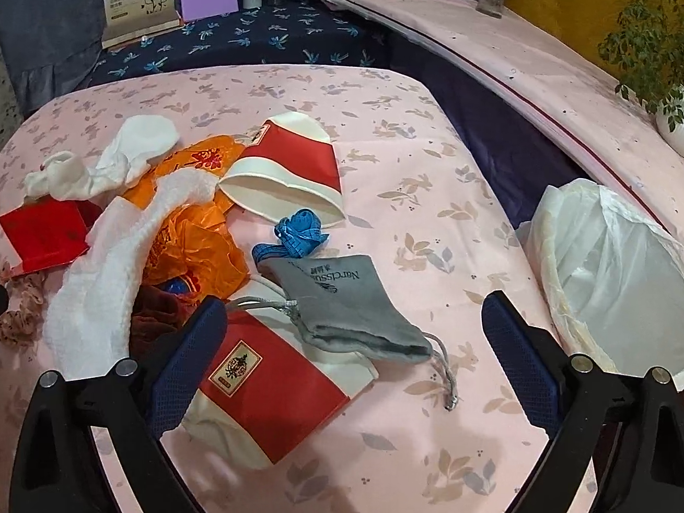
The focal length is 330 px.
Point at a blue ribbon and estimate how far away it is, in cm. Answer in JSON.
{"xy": [301, 236], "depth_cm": 20.6}
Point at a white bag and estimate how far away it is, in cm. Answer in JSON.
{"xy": [617, 281], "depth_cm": 32.0}
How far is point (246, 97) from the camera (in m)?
0.354
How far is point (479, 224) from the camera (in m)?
0.252
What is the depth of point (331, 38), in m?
0.677
